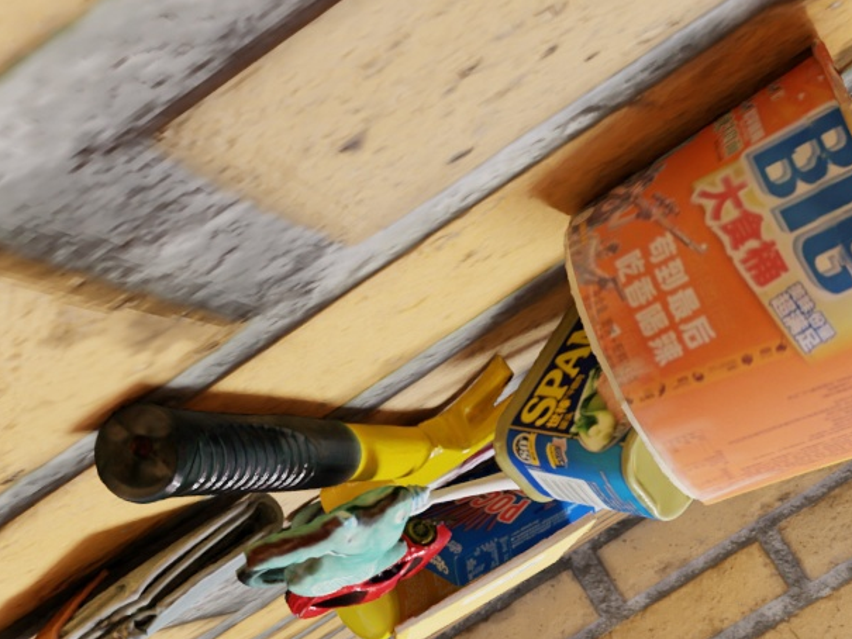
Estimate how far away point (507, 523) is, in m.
0.892
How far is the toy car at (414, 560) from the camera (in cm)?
76.5
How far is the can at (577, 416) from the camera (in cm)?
59.1
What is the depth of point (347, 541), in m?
0.777
